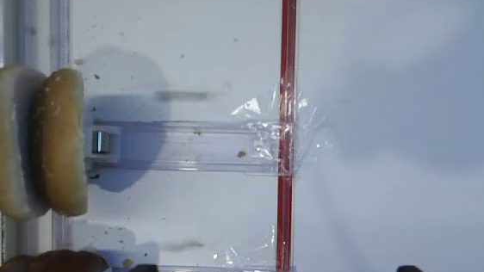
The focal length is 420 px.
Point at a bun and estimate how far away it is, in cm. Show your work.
Location: (21, 199)
Edge pixels: (24, 67), (24, 219)
Size in the image = 219 - 67 = 152 px
Physical size ≈ 8.4 cm
Depth = focal length · physical size / size in the image = 420 · 8.4 / 152 = 23.2 cm
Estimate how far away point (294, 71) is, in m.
0.300
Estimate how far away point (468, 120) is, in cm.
29.5
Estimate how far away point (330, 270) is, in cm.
30.7
